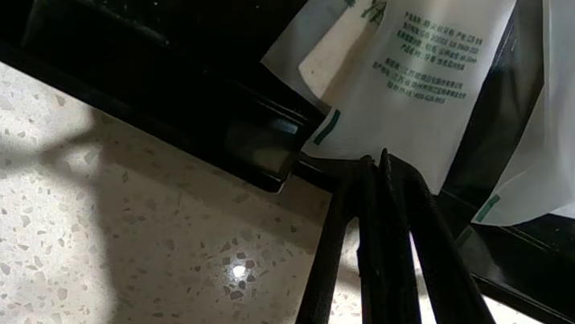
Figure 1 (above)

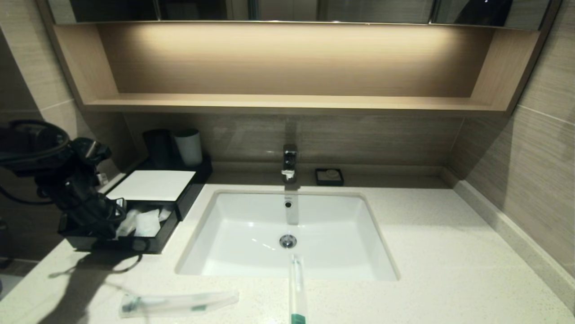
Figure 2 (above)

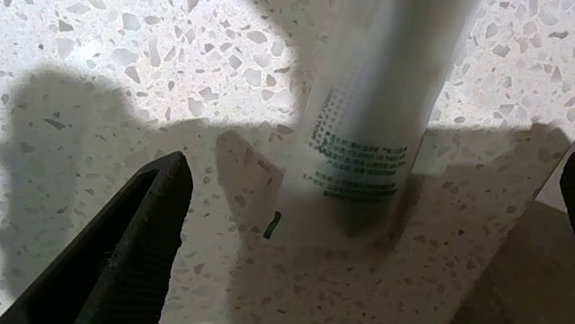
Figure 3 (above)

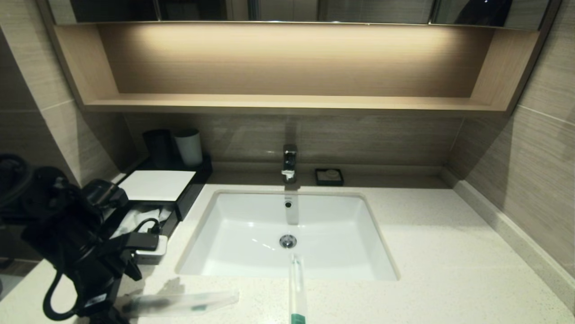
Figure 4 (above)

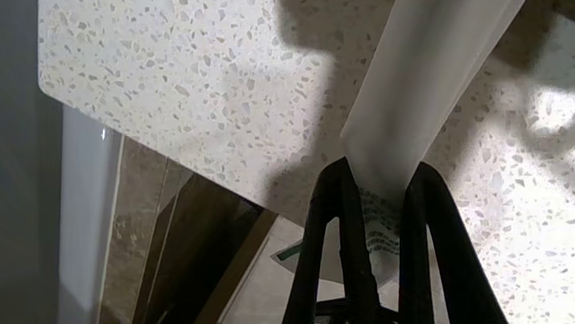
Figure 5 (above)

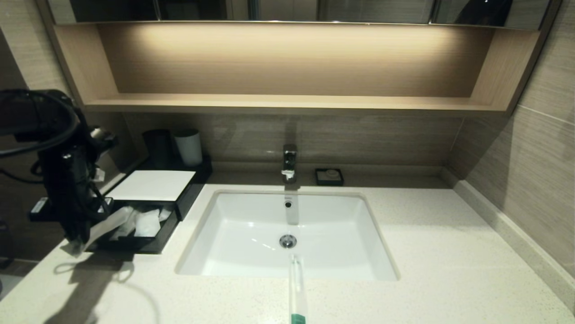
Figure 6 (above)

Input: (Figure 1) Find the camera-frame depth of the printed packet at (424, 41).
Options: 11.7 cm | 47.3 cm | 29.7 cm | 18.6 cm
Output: 11.7 cm
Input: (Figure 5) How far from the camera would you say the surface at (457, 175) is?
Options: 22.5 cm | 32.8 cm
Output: 22.5 cm
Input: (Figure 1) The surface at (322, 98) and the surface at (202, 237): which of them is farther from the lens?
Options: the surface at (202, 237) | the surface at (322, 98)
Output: the surface at (202, 237)
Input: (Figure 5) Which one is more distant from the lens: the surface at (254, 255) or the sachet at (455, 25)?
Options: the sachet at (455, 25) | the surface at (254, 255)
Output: the surface at (254, 255)
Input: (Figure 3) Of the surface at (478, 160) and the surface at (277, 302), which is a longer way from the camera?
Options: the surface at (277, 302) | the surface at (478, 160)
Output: the surface at (277, 302)
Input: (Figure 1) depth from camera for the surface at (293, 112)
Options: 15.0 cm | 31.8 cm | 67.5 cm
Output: 15.0 cm
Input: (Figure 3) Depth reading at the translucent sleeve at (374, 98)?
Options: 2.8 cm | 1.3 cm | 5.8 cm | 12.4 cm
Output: 12.4 cm
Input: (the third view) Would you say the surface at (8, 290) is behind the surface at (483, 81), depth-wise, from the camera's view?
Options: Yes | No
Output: Yes
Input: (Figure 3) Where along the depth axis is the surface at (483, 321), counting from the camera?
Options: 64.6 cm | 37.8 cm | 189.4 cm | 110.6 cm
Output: 64.6 cm
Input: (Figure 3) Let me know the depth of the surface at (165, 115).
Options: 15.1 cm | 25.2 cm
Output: 15.1 cm
